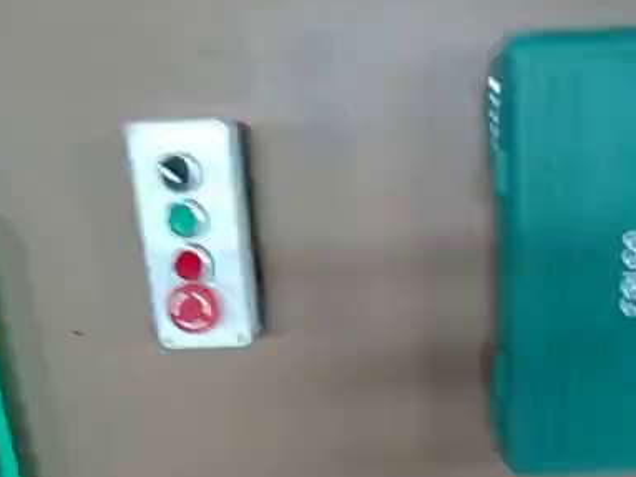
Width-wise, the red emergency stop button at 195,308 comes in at 4cm.
